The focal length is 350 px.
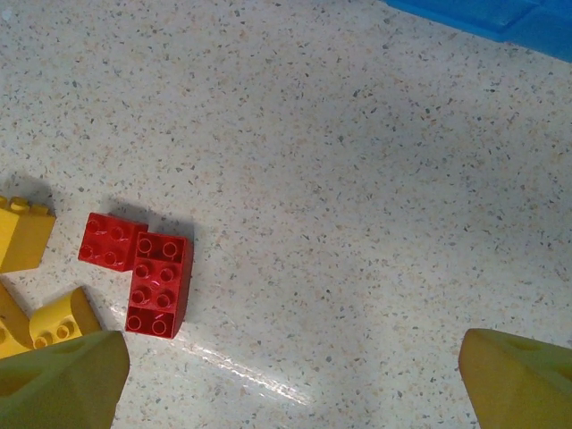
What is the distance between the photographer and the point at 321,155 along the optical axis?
0.756 ft

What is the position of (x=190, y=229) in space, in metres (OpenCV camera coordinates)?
(-0.065, 0.007, 0.235)

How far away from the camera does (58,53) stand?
0.801ft

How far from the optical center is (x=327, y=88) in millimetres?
231

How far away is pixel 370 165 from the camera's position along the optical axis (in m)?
0.228

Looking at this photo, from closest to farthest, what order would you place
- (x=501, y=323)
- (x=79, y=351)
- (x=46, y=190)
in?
(x=79, y=351), (x=501, y=323), (x=46, y=190)

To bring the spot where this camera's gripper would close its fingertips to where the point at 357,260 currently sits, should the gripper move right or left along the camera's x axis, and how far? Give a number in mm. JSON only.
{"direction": "right", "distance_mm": 44}

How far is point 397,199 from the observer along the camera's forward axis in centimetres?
22.7

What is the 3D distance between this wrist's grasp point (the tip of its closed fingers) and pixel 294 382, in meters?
0.154

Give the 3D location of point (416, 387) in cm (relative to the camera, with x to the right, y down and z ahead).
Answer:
(8.3, 10.9, 22.3)

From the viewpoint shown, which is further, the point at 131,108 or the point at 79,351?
the point at 131,108

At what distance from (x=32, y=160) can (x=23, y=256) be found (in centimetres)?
6.9

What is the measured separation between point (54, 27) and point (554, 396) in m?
0.326

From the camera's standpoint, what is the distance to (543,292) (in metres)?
0.219

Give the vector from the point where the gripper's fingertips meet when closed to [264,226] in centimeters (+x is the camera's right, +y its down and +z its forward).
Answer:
(-1.6, -2.9, 13.9)

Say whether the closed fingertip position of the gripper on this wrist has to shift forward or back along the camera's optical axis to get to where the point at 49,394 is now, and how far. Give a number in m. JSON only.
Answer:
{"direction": "back", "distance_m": 0.028}

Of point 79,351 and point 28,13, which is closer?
point 79,351

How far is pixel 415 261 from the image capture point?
0.225m

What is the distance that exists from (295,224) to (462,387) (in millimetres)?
149

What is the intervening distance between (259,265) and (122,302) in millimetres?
98

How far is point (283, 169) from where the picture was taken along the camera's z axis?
9.13 inches

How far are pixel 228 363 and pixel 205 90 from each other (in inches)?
7.23

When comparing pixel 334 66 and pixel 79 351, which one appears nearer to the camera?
pixel 79 351

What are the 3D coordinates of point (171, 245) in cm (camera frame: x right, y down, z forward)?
(-7.2, 1.7, 21.7)

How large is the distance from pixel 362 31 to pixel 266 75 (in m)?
0.070

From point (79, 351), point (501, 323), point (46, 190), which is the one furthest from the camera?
point (46, 190)

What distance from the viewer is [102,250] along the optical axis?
21.9cm
